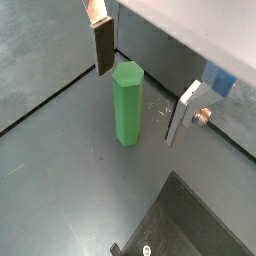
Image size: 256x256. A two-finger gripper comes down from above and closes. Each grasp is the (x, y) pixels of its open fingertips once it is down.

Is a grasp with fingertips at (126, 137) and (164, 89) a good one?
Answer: No

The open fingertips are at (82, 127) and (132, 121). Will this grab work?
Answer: No

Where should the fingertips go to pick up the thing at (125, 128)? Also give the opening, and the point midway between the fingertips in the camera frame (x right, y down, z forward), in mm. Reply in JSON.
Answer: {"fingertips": [[106, 96], [150, 96]], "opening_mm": 62, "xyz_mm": [5, -35, 220]}

